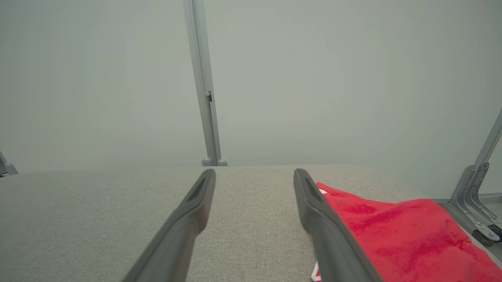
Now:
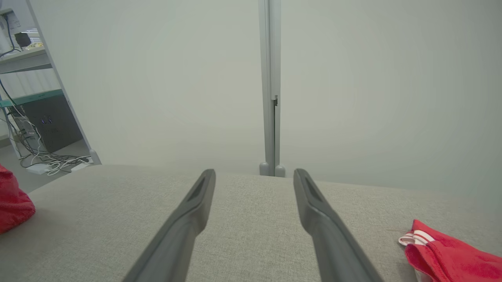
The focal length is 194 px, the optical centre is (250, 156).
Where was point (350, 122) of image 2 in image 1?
[278, 113]
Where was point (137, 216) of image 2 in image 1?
[55, 215]
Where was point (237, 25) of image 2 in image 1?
[164, 22]
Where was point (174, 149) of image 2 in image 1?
[108, 152]
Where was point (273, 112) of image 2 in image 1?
[208, 108]
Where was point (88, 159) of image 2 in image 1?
[4, 175]
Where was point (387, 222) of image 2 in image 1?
hidden
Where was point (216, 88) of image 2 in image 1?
[148, 85]
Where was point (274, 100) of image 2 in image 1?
[208, 96]
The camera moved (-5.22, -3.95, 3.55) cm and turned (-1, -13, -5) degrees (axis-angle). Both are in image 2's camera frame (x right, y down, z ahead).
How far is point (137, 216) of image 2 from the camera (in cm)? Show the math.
Same point in image 1: (55, 215)
Lens distortion: too large to triangulate
Estimated depth ≈ 34.5 cm
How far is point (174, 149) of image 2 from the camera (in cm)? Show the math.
Same point in image 1: (108, 152)
Lens distortion: small
Corrected for the turn = (108, 152) rotated by (1, 13, 5) degrees = (168, 140)
Shift in y = 140 - 149 = -9 px, too small to triangulate
Estimated depth ≈ 88.5 cm
